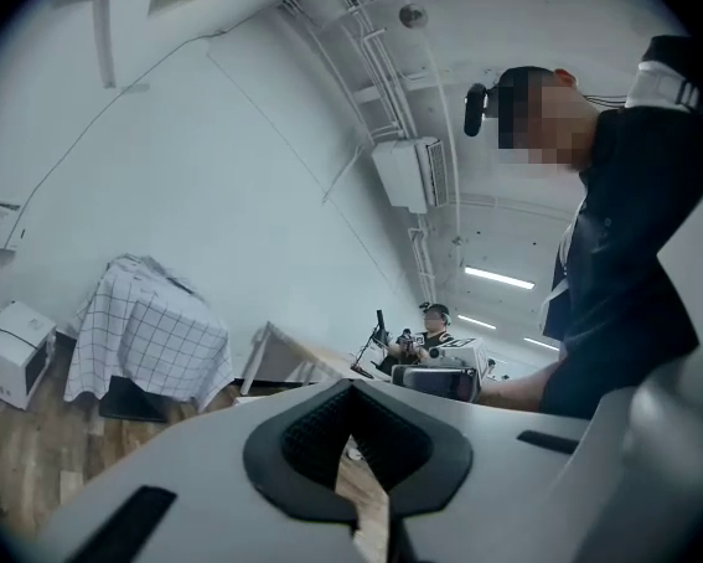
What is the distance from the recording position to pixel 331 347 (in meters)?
2.68

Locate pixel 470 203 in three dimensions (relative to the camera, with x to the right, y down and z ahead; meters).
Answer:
(1.854, -1.215, 2.538)

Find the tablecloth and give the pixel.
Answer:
(151, 334)

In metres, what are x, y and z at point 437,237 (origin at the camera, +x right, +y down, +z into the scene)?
(1.835, -0.951, 3.785)

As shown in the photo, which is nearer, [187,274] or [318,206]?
[187,274]

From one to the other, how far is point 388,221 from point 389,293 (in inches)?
57.64

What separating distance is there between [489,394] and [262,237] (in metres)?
1.68

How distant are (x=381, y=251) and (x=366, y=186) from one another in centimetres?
108.8

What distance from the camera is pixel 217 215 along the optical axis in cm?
114.3

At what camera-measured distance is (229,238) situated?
1.26 metres

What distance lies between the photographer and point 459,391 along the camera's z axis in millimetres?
229

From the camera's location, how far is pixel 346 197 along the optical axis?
2123 millimetres

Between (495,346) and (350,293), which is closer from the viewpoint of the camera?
(350,293)

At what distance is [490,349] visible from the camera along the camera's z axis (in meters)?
5.35

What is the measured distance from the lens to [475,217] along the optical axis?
2.86m

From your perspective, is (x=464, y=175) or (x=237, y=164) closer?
(x=237, y=164)

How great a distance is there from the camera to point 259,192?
134.6 cm

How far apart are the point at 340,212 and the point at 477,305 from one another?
5797 mm
